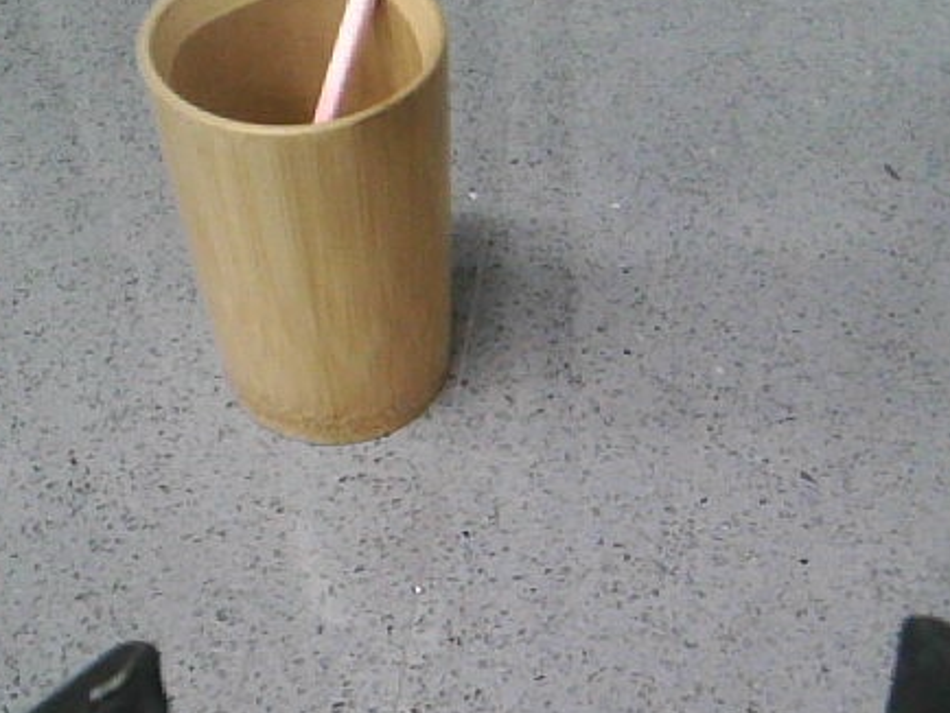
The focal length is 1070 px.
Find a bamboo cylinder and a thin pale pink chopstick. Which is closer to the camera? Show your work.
Bamboo cylinder: at (318, 224), depth ≈ 28.0 cm
Thin pale pink chopstick: at (342, 68), depth ≈ 30.8 cm
Depths: 28.0 < 30.8
Closer to the camera: bamboo cylinder
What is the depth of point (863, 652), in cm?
32.5
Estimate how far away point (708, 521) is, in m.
0.35
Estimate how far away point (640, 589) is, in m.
0.33
